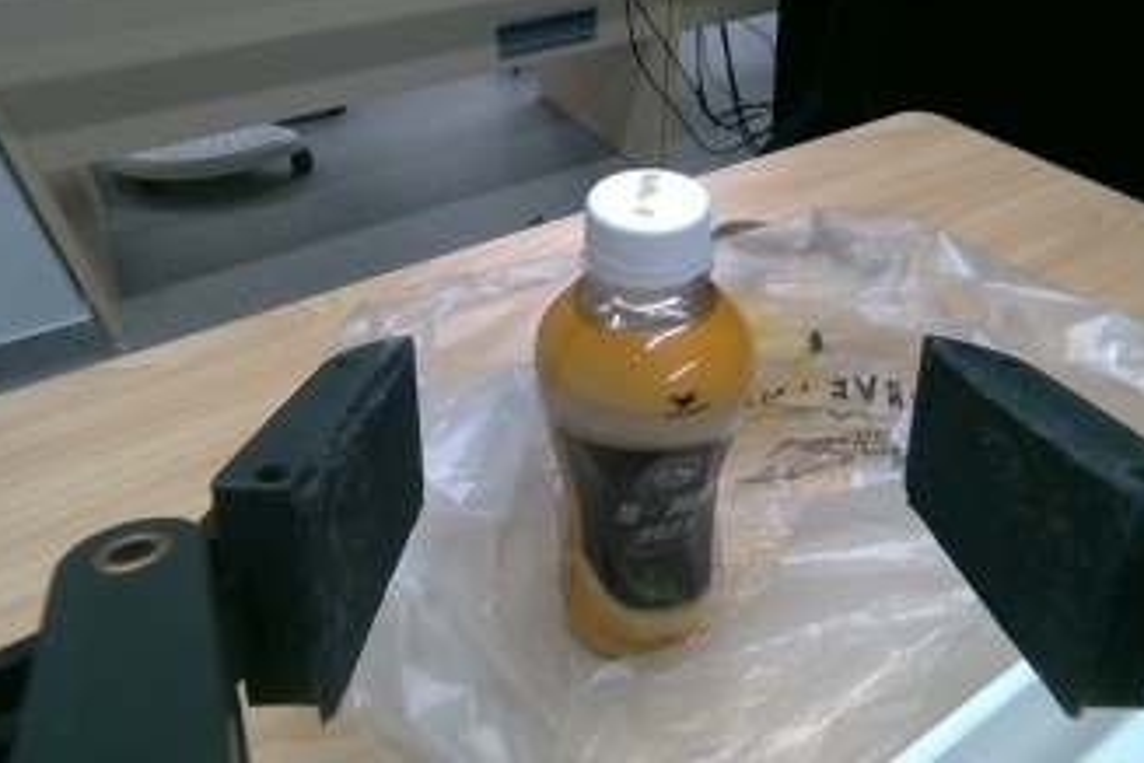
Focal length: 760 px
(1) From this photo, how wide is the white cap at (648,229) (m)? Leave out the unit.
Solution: 0.028
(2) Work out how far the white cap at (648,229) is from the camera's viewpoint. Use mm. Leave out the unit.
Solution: 167
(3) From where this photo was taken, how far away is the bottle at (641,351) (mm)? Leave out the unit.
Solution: 181
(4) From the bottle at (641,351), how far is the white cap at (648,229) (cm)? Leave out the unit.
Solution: 3.1
